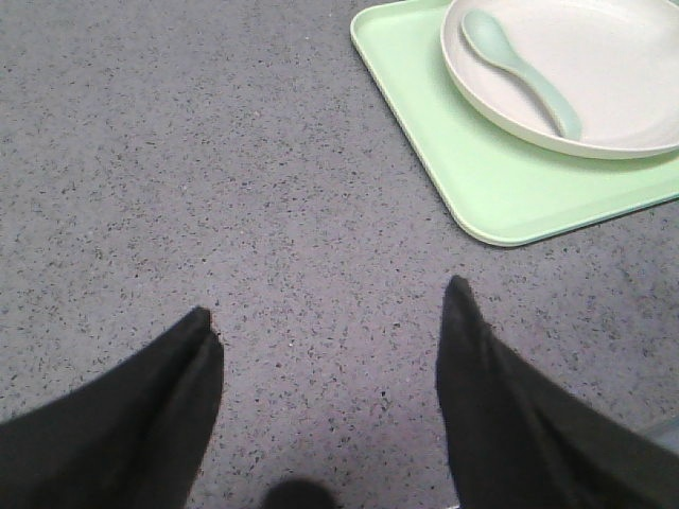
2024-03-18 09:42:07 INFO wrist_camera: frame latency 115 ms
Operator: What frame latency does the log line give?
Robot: 115 ms
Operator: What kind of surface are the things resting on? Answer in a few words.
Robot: A grey speckled surface
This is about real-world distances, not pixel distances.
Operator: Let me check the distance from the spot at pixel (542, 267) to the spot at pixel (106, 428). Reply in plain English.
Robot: approx 307 millimeters
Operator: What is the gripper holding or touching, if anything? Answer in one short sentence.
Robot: The gripper isn't holding anything.
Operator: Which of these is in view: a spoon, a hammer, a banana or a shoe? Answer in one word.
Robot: Spoon
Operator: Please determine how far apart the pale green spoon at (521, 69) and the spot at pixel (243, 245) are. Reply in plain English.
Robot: That's roughly 257 millimeters.
